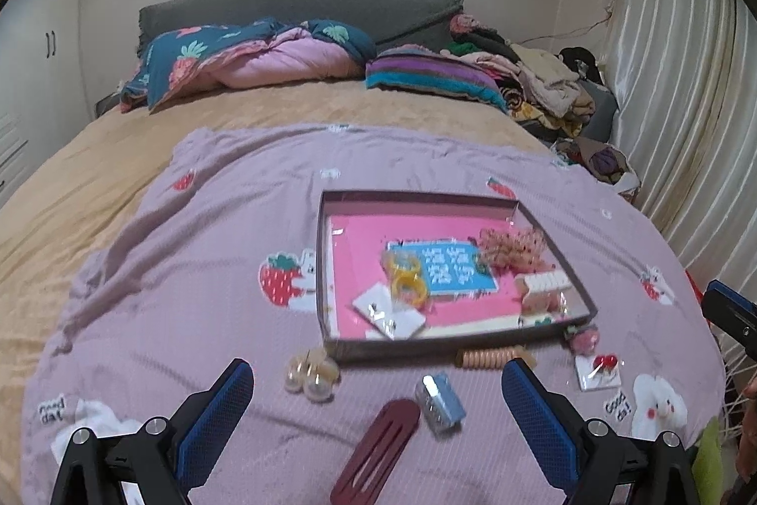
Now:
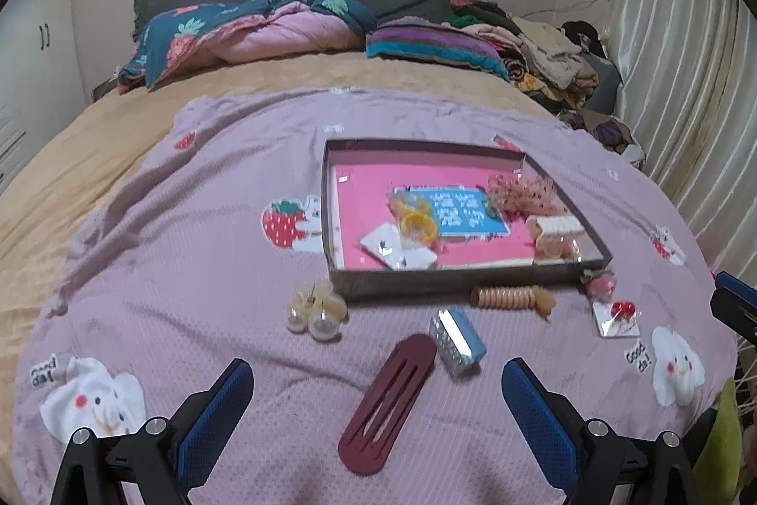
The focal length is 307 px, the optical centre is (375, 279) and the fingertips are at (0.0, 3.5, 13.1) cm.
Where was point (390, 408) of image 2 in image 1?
[377, 462]
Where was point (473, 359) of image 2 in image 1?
[453, 421]
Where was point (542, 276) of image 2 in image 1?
[525, 336]
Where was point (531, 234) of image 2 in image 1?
[519, 291]
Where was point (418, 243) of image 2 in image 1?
[408, 305]
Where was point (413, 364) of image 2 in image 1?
[398, 424]
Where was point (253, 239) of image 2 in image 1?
[251, 295]
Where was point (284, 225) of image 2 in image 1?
[280, 281]
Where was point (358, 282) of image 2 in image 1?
[349, 348]
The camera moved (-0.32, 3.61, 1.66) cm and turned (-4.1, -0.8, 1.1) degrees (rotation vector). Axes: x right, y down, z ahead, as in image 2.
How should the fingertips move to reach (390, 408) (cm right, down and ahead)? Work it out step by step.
Match in image 1: (377, 462)
Lens distortion: too large to triangulate
Depth by eye ≈ 19.3 cm
Right of the camera ≈ 1.0 cm
Down from the camera ≈ 8.7 cm
Offset = (right, down, depth) - fingertips = (1.0, 8.7, 19.3) - (0.0, 3.5, 13.1) = (1.0, 5.2, 6.2) cm
Between the fingers? no
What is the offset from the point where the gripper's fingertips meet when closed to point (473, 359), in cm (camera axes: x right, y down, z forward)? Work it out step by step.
Match in image 1: (453, 421)
Lens distortion: too large to triangulate
Depth by eye ≈ 19.5 cm
Right of the camera ≈ 6.6 cm
Down from the camera ≈ 5.4 cm
Offset = (right, down, depth) - fingertips = (6.6, 5.4, 19.5) - (0.0, 3.5, 13.1) = (6.6, 1.9, 6.4) cm
Between the fingers? no
